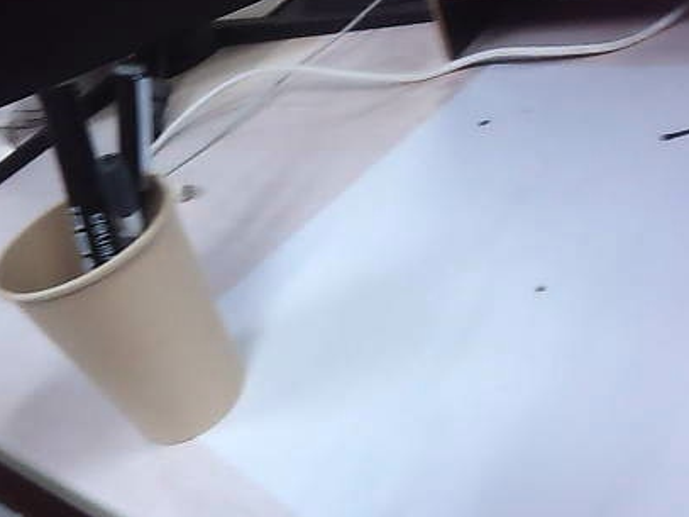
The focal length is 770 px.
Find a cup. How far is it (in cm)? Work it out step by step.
Position in the image: (137, 322)
Endpoints: (80, 367), (191, 251)
Span in pixels = sqrt((191 - 80)**2 + (367 - 251)**2) = 161 px
Actual span ~ 6.2 cm
Depth = focal length * actual span / span in pixels = 770 * 6.2 / 161 = 29.7 cm
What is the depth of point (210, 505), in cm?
28.5
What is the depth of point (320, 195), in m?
0.432
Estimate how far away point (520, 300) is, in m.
0.305
